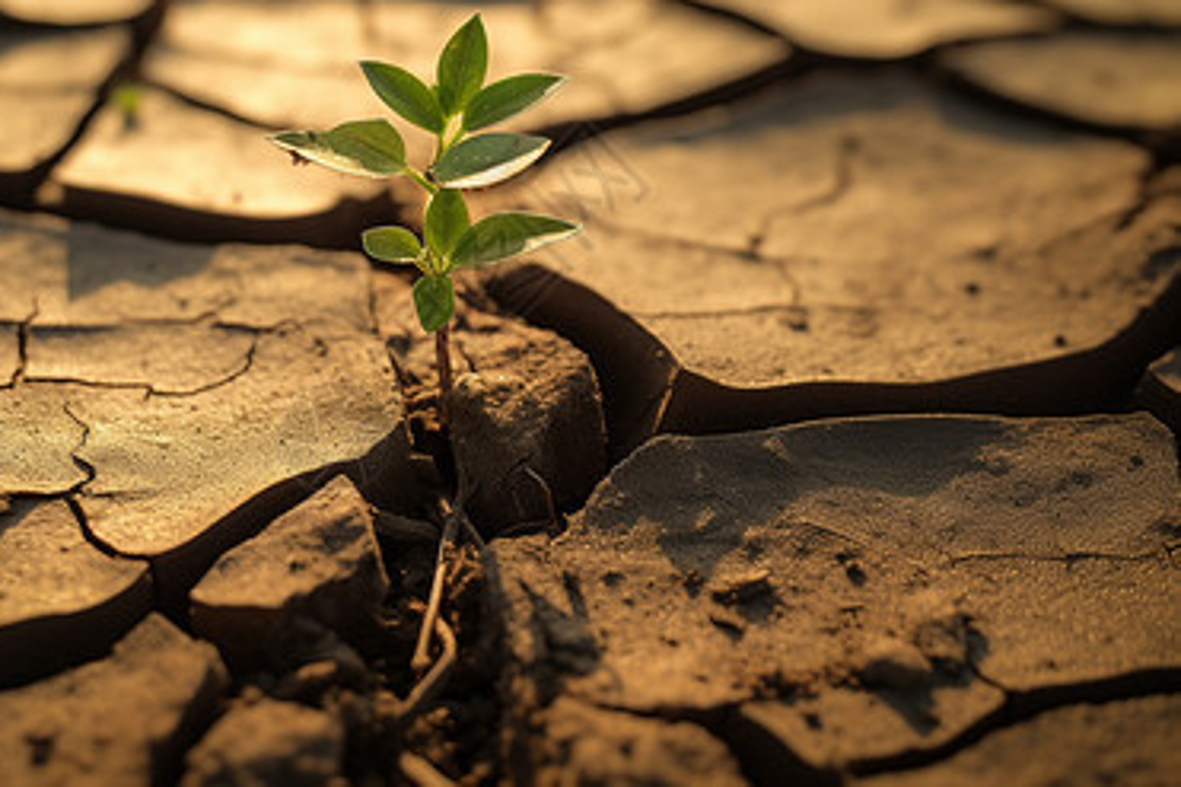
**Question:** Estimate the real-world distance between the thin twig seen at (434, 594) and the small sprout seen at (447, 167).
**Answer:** 118 millimetres.

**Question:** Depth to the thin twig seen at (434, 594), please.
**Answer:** 501 millimetres.

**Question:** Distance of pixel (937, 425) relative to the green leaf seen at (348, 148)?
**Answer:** 197 millimetres.

